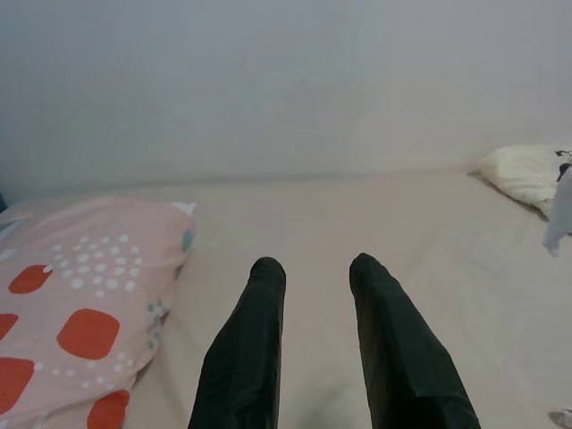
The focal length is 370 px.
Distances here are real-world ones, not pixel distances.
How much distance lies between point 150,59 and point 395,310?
0.87m

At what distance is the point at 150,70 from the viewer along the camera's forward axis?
80.5 cm

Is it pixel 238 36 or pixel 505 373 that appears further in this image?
pixel 238 36

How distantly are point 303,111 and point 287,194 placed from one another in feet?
0.68

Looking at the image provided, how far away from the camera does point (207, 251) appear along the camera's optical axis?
0.71 meters

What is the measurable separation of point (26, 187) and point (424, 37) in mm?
1015

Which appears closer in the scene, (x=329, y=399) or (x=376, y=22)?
(x=329, y=399)

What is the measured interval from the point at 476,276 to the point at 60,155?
0.94 meters

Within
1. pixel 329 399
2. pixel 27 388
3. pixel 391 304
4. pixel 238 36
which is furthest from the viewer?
pixel 238 36

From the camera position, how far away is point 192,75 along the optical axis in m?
0.82

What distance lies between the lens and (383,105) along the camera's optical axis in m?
0.90

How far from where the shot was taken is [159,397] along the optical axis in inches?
18.37

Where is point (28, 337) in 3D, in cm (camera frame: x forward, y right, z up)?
(38.6, -27.8, -13.2)

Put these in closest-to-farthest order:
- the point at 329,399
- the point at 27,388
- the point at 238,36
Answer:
1. the point at 27,388
2. the point at 329,399
3. the point at 238,36

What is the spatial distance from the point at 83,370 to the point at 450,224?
0.73m

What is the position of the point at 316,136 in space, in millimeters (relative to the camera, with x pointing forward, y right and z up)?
(916, 71, 194)

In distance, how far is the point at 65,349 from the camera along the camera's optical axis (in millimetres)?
389

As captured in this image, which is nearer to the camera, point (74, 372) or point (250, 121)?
point (74, 372)

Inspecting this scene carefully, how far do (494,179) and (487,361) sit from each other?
58.4cm

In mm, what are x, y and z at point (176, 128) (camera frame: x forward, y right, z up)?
(859, -266, 202)

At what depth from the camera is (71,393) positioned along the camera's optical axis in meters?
0.36

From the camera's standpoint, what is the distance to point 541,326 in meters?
0.56

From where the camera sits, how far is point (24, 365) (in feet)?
1.19
